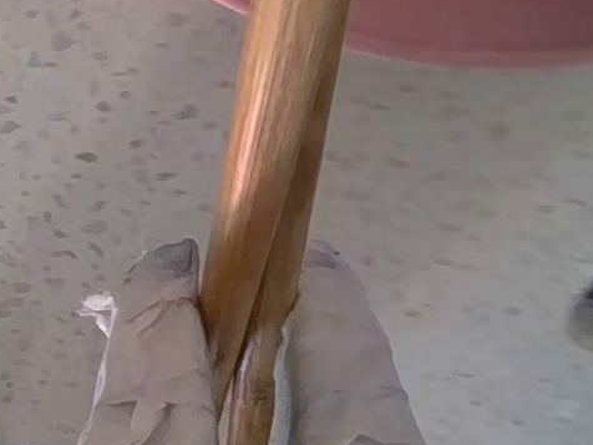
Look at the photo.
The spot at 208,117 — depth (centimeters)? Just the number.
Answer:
17.7
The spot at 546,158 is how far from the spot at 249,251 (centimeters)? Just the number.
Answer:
11.8
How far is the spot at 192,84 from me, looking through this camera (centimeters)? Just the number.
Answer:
17.0
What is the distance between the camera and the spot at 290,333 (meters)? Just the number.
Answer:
0.108
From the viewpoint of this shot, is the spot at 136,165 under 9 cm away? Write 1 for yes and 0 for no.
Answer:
0
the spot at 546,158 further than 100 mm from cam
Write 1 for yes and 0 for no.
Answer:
1
